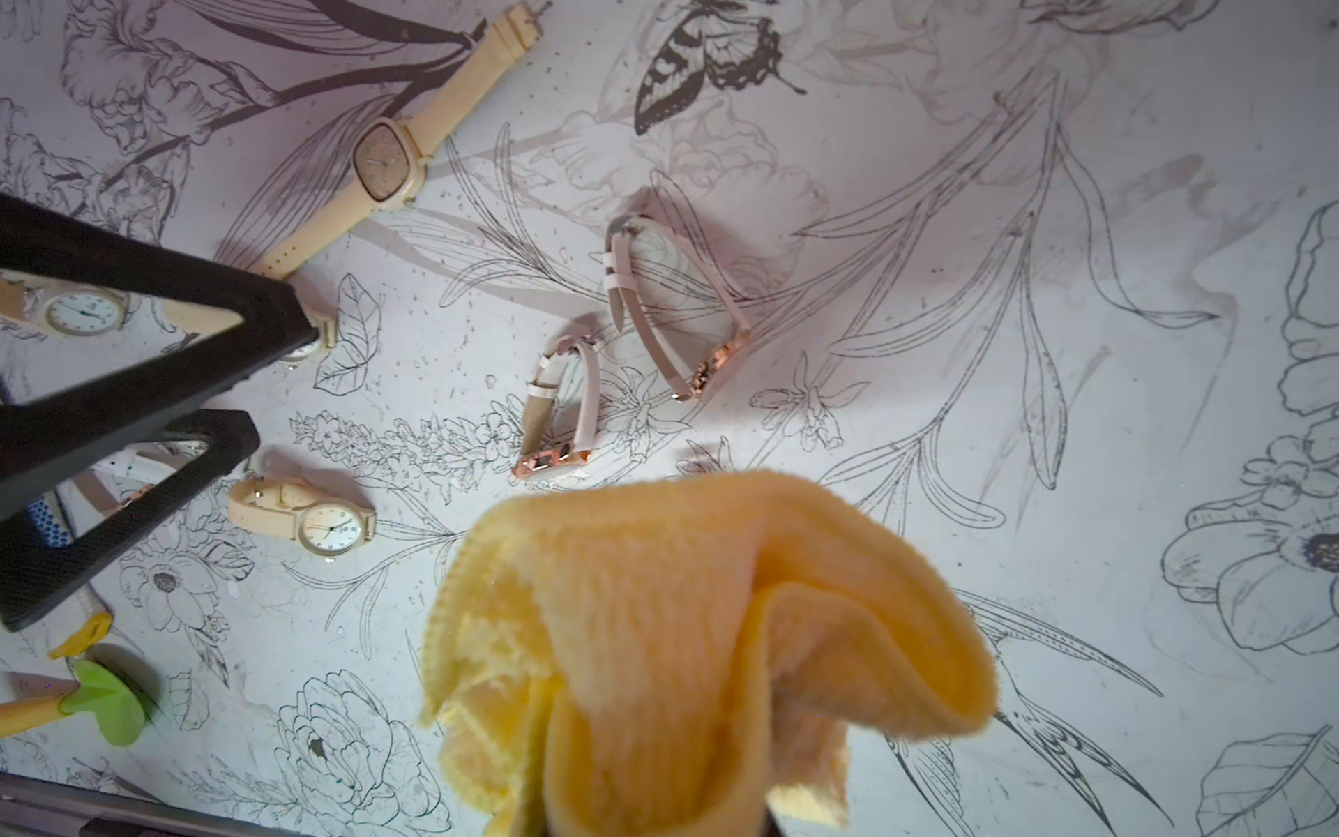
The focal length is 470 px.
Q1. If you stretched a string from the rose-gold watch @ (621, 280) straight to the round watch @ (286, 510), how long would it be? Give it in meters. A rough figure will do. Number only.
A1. 0.22

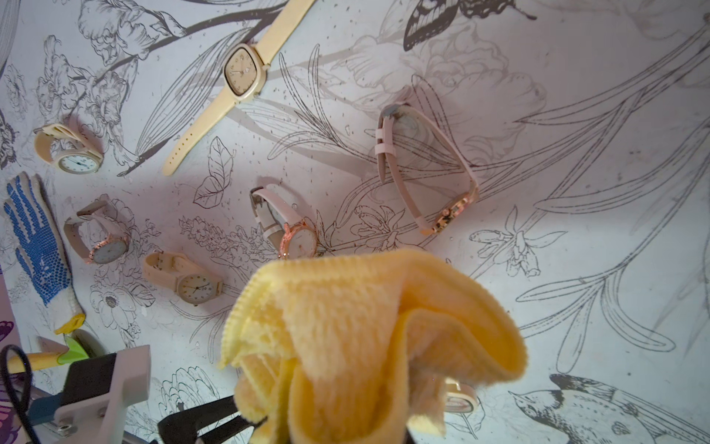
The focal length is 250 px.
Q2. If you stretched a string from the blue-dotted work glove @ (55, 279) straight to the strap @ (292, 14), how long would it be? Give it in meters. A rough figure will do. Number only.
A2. 0.46

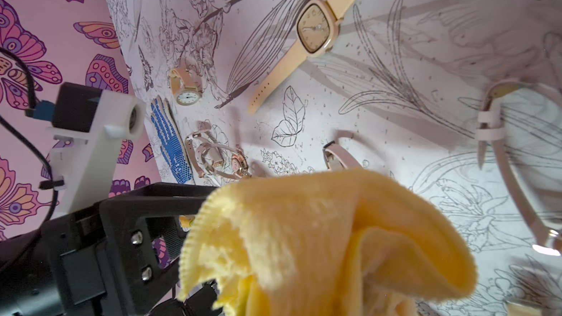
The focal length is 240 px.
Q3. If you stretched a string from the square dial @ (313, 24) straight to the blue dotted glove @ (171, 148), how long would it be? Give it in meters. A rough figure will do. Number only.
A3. 0.43

